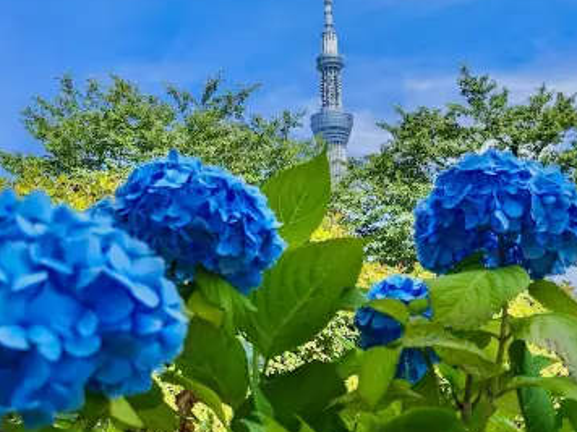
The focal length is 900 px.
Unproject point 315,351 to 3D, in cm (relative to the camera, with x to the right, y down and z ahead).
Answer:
(18, 89, 586)

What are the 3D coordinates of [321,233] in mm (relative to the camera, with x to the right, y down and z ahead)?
(230, 123, 6187)

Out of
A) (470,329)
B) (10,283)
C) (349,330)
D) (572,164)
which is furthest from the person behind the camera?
(572,164)

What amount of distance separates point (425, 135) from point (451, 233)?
21071 millimetres

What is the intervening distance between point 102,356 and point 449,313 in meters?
0.54

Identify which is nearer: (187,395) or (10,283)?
(10,283)

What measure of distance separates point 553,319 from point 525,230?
222mm

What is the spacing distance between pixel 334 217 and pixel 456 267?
7276 mm

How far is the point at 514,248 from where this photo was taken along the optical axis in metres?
1.30

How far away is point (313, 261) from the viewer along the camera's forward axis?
1.12 meters

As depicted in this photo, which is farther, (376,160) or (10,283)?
(376,160)

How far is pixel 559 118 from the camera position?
71.0 ft

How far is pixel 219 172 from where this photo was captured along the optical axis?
1212 mm

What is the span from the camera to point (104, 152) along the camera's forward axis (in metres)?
22.9

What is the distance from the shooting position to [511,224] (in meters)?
1.26

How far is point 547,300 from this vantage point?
1215mm

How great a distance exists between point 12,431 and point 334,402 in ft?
1.80

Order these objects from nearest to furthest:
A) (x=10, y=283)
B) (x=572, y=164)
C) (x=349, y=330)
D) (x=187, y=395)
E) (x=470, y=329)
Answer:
(x=10, y=283) < (x=470, y=329) < (x=187, y=395) < (x=349, y=330) < (x=572, y=164)

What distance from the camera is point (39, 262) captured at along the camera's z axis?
0.62 metres

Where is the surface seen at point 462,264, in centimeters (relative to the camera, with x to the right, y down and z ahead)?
(26, 7, 131)

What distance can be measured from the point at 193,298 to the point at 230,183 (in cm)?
16

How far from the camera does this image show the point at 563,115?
21.6 metres

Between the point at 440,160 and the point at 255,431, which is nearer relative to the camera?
the point at 255,431
